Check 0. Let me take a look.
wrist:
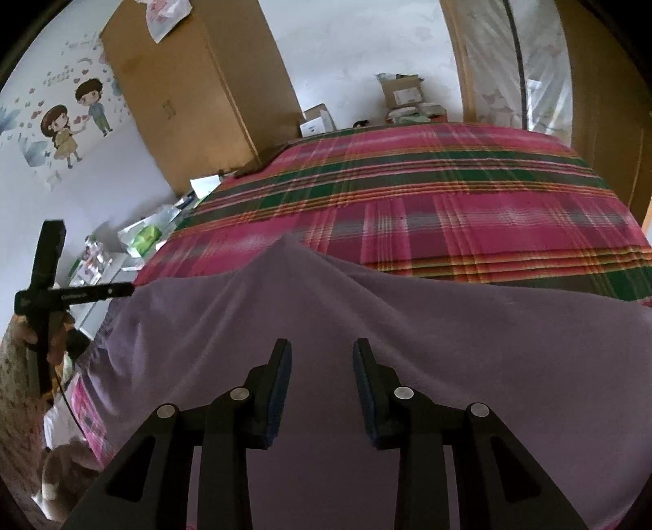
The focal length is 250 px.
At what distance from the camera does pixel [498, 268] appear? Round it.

16 centimeters

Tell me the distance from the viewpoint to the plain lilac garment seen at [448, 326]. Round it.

13 centimeters

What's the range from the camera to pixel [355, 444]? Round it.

10 centimeters

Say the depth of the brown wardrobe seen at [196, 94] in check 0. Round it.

81 centimeters

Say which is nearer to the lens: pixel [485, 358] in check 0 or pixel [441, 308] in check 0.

pixel [485, 358] in check 0

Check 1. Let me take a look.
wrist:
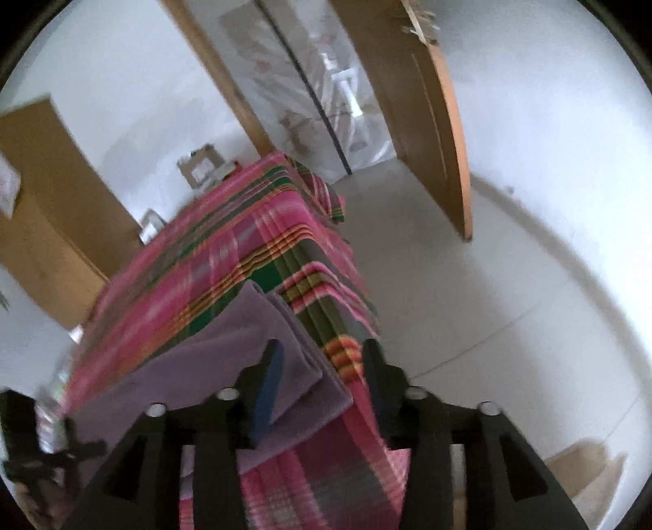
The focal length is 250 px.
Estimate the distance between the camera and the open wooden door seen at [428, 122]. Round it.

81 centimeters

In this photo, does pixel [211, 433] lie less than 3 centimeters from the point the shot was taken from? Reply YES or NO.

NO

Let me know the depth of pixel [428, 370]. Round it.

75 centimeters

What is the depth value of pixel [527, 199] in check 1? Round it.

79 centimeters

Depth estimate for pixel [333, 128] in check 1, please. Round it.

152 centimeters

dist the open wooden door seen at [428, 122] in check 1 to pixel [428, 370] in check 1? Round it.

94 centimeters

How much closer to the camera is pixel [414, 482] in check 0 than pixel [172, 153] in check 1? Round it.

108 centimeters

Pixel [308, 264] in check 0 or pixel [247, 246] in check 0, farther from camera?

pixel [247, 246] in check 0

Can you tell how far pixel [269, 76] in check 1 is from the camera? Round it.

117 centimeters

